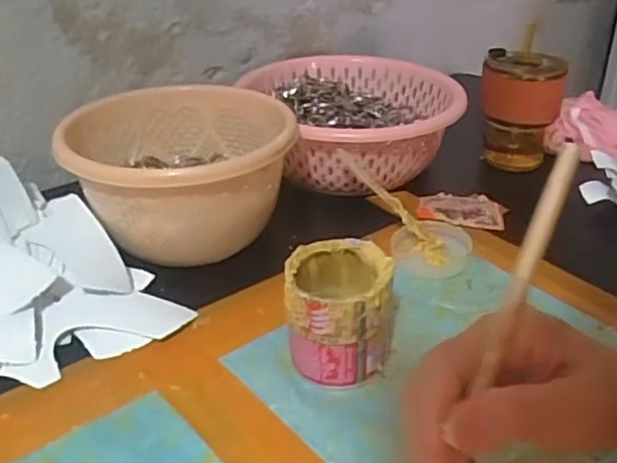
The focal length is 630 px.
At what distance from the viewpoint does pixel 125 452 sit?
36.6 centimetres

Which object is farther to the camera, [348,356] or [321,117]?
[321,117]

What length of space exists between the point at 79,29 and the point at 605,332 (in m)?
0.509

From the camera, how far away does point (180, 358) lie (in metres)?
0.426

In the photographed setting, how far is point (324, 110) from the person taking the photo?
67.0cm

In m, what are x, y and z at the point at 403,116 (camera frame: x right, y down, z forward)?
(0.107, -0.130, 0.694)

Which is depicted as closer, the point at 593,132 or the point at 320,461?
the point at 320,461

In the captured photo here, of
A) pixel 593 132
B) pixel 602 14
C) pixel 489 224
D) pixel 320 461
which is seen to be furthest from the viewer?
pixel 602 14

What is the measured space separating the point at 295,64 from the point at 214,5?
0.101 m

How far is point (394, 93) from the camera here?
0.698 m

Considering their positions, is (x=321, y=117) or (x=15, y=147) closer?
(x=15, y=147)

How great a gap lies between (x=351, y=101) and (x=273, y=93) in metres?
0.087

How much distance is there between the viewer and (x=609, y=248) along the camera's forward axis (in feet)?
1.772

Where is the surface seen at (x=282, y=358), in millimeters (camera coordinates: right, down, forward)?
(-16, 85, 432)

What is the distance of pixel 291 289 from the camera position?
1.240 ft

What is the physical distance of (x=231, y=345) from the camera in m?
0.439

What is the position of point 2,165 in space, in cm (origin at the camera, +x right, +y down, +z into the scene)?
(-24.0, -5.4, 53.0)

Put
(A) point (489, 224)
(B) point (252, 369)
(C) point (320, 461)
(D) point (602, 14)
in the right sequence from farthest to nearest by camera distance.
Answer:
(D) point (602, 14) → (A) point (489, 224) → (B) point (252, 369) → (C) point (320, 461)

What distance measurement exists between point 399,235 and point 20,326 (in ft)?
0.926

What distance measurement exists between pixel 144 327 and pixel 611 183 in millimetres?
424

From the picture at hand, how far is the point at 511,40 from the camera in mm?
981

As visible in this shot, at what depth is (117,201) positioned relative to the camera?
0.458 meters

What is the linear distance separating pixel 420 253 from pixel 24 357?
0.290 meters
